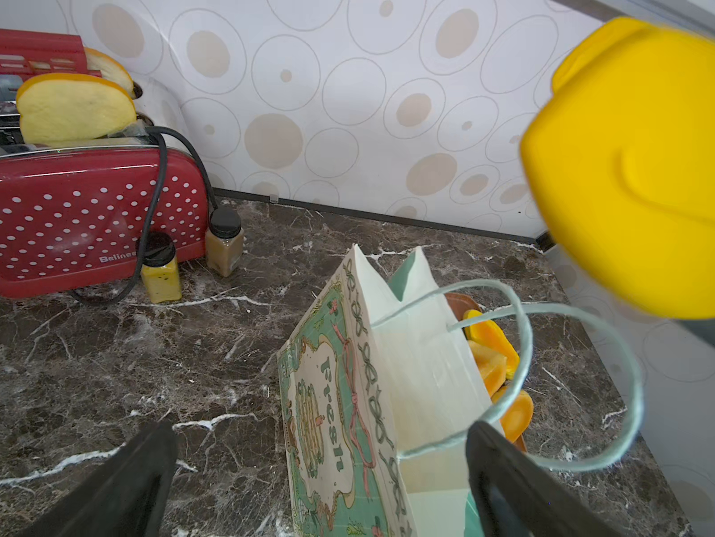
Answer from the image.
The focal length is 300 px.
Depth-wise, along the approach, the red toaster lies in front of the fingers by 238 mm.
Seen from the wrist camera, the red toaster is offset from the fingertips by 276 mm to the left.
